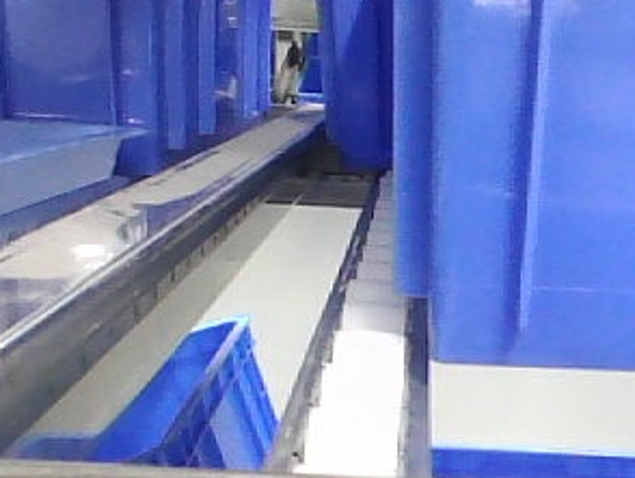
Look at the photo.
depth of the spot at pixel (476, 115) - 28.7 centimeters
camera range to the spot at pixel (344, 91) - 87.5 centimeters
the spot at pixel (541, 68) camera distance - 28.0 centimeters
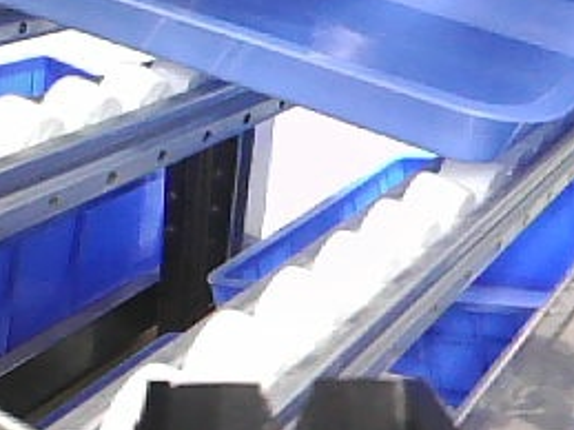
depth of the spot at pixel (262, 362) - 30.6 centimeters
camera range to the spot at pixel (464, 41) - 61.1 centimeters
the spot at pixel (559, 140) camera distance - 49.2 centimeters
